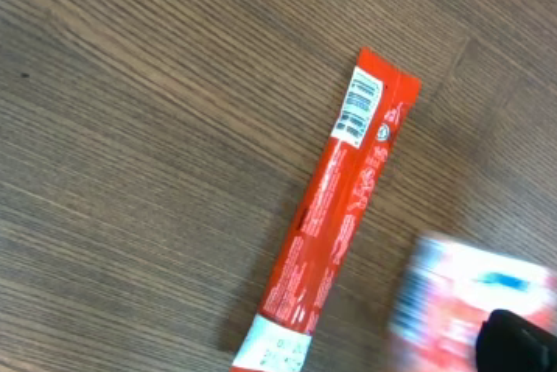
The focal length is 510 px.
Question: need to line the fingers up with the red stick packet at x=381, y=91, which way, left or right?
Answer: right

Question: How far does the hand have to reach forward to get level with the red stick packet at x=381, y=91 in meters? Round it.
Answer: 0.15 m

